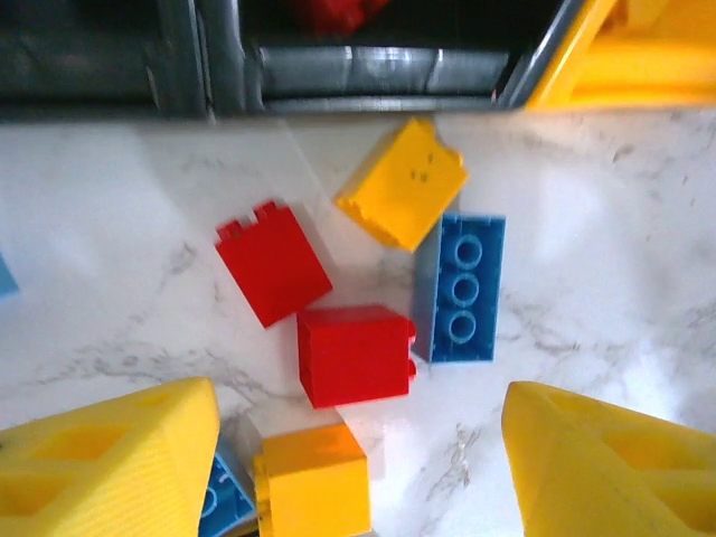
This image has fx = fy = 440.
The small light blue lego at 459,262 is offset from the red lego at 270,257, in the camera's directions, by 7.6 centimetres to the right, 0.2 centimetres down and 1.7 centimetres forward.
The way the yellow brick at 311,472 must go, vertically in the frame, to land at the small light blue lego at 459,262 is up.
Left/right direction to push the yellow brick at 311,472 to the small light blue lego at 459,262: right.
